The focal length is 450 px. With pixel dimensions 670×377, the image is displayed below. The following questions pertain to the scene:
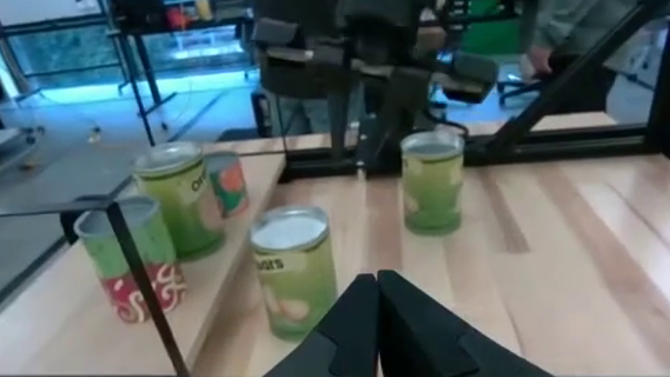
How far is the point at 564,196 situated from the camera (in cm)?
55.1

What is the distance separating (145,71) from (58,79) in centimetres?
91.8

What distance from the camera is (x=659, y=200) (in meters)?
0.519

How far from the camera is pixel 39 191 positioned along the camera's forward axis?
2764 mm

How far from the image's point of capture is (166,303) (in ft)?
1.183

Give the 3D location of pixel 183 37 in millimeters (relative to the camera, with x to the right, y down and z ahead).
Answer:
(-1220, -1203, 3637)

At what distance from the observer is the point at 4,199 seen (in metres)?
2.716

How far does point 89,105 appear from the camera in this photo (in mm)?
4406

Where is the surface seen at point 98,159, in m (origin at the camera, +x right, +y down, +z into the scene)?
(-1.671, -0.202, 3.152)

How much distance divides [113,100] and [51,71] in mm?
582

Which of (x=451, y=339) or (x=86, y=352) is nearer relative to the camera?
(x=451, y=339)

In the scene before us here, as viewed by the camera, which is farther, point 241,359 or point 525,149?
point 525,149

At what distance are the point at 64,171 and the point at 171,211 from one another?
3109 millimetres

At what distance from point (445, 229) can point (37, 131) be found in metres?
4.220

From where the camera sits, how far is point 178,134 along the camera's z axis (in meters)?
3.274

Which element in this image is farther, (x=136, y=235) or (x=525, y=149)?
(x=525, y=149)

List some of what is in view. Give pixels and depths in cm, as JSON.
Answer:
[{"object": "green-labelled can", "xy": [294, 271], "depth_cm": 34.3}]

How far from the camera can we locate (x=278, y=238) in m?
0.342
